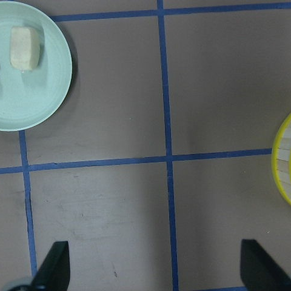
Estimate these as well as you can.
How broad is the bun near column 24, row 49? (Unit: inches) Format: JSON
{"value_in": 1.7}
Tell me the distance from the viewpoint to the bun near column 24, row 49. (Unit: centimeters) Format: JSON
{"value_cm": 42.9}
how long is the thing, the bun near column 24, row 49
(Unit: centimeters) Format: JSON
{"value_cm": 6.3}
